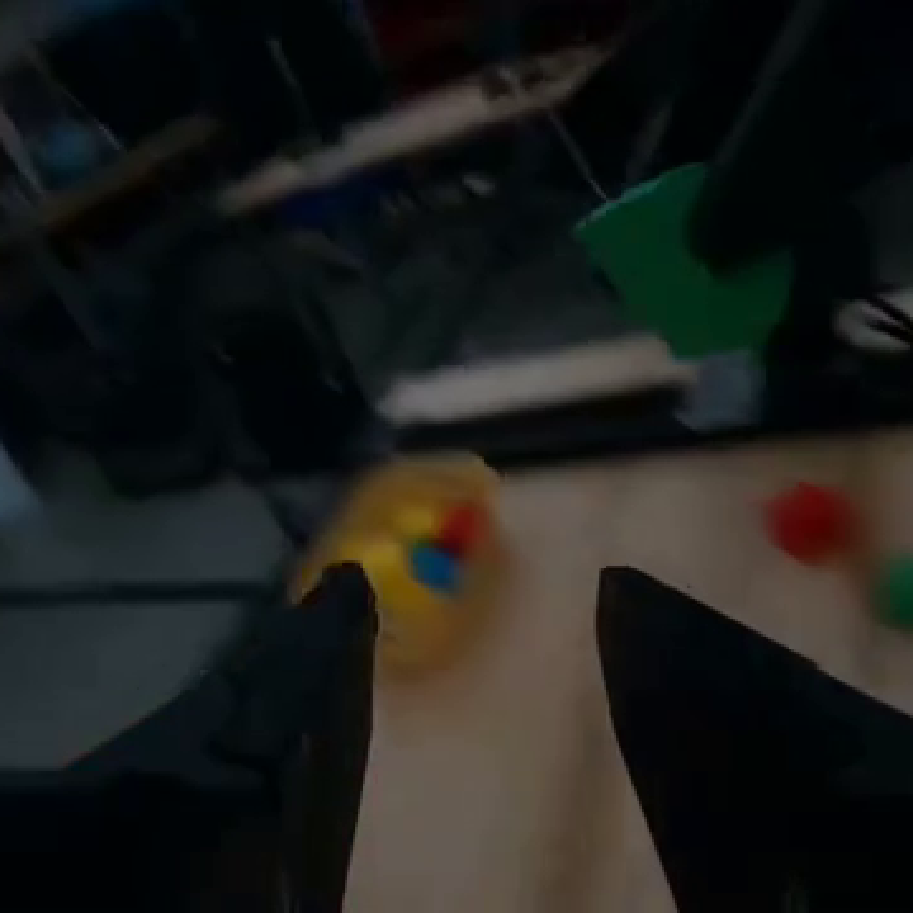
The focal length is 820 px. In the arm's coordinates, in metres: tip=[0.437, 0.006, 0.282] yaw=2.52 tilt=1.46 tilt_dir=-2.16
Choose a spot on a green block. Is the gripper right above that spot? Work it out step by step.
Green block: at (678, 254)
Where the gripper would land: below the picture
Error right in the picture: about 0.049 m
Error up in the picture: about 0.081 m
Picture right, in the arm's axes = (cos(yaw), sin(yaw)) = (cos(2.52), sin(2.52)) = (-0.813, 0.582)
Picture up, in the arm's axes = (-sin(yaw), cos(yaw)) = (-0.582, -0.813)
Move = error right * picture right + error up * picture up = 0.049 * (-0.813, 0.582) + 0.081 * (-0.582, -0.813) = (-0.087, -0.037) m
Target = tip + move = (0.437, 0.006) + (-0.087, -0.037) = (0.350, -0.031) m
Distance to move = sqrt((-0.087)^2 + (-0.037)^2) = 0.095 m
Lined up (within 0.02 m)? 0.095 >= 0.02, so no
